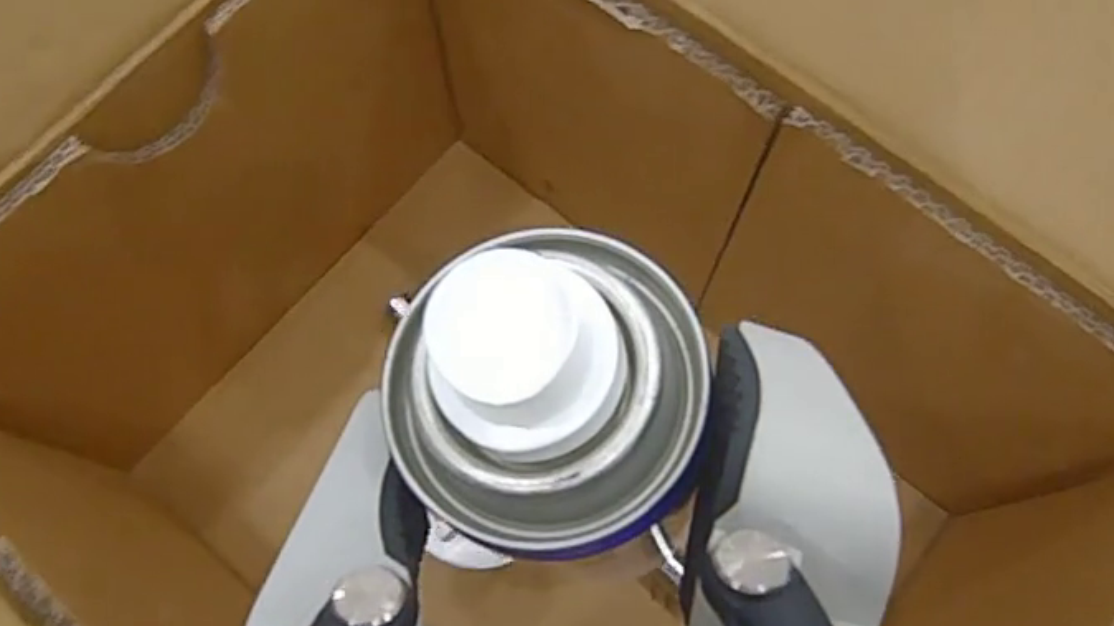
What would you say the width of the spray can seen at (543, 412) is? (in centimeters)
4.4 cm.
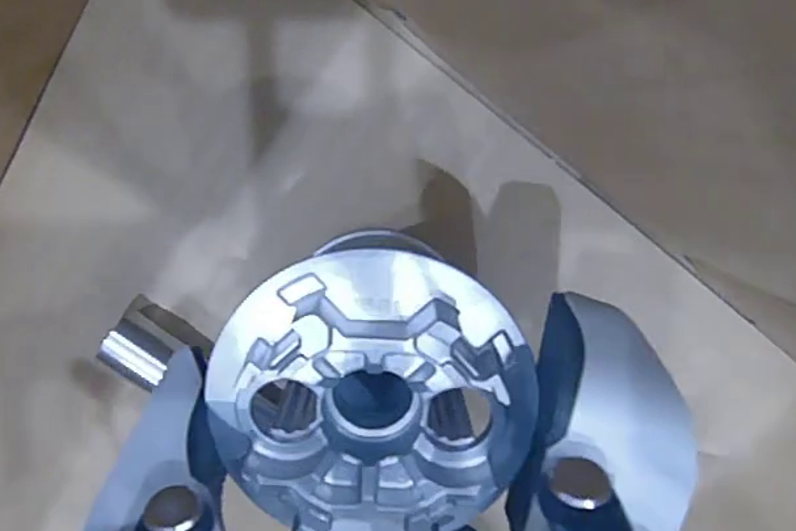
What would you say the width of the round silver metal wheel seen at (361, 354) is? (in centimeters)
5.4 cm.
